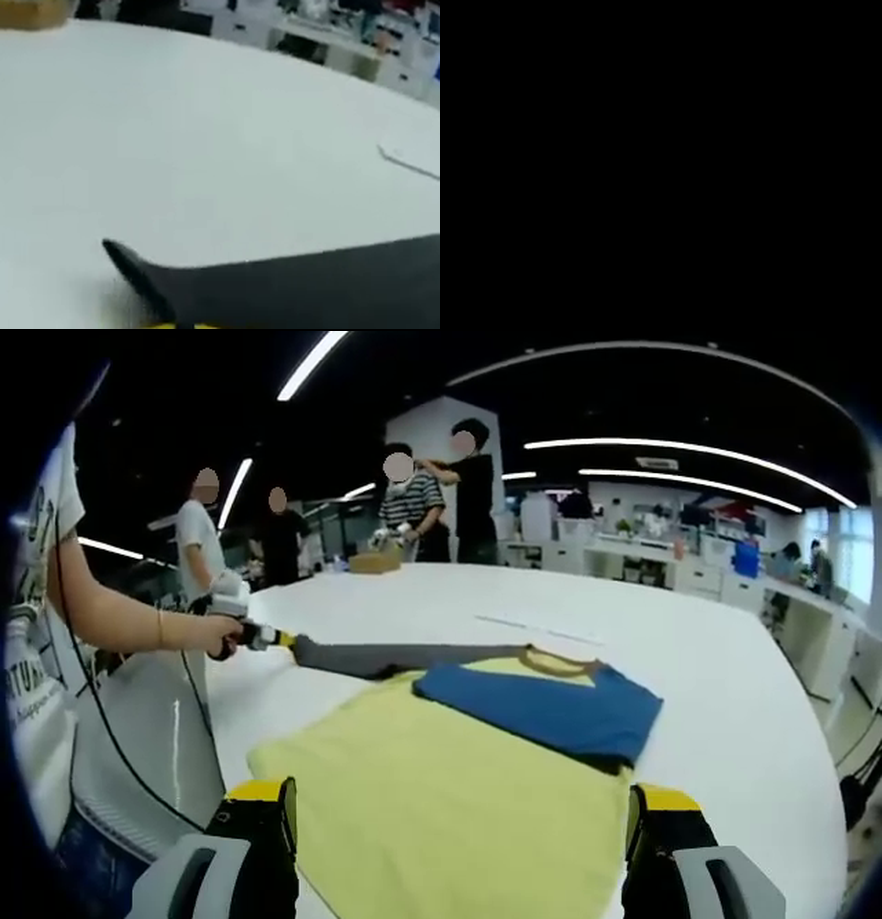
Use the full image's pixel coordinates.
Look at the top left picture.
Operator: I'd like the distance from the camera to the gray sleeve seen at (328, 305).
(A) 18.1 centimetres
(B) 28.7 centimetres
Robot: (A) 18.1 centimetres
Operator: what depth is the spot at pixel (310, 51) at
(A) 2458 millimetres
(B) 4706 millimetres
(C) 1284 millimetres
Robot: (B) 4706 millimetres
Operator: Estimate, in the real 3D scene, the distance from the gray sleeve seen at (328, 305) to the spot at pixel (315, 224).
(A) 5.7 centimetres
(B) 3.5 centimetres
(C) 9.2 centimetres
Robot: (C) 9.2 centimetres
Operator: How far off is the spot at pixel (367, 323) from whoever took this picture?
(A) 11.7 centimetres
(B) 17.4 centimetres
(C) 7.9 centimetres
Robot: (B) 17.4 centimetres
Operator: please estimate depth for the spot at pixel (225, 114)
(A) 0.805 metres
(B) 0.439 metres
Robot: (B) 0.439 metres
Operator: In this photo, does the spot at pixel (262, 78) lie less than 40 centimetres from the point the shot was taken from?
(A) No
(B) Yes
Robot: (A) No
